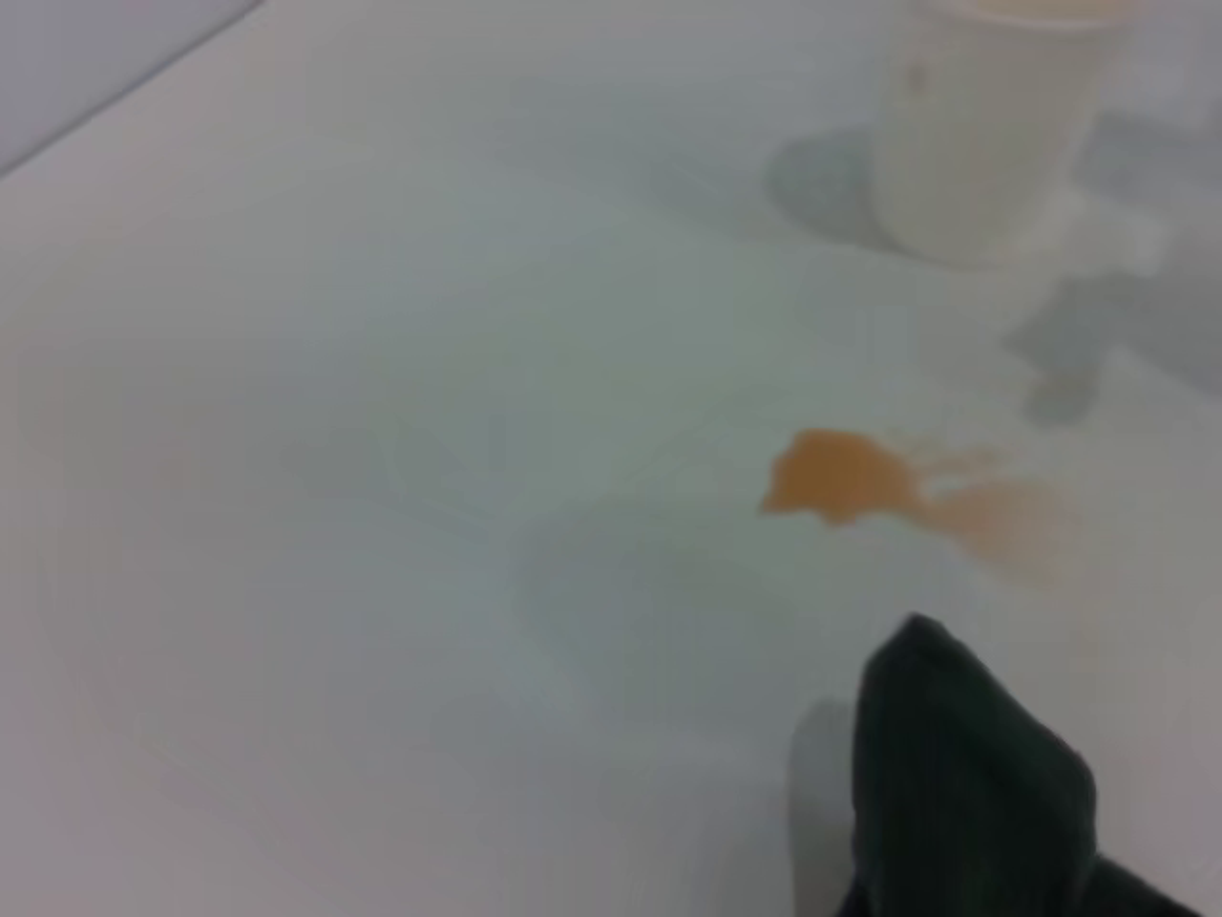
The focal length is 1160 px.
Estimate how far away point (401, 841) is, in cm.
22.8
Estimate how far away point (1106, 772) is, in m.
0.241
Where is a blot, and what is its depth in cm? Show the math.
Location: (842, 476)
Endpoints: (783, 455), (1056, 528)
Size in the image = √((1056 − 783)² + (528 − 455)²) = 283 px
Physical size ≈ 6.8 cm
Depth = focal length × physical size / size in the image = 1160 × 6.8 / 283 = 27.9 cm
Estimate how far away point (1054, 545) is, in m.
0.282
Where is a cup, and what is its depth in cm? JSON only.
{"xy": [991, 125], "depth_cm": 31.8}
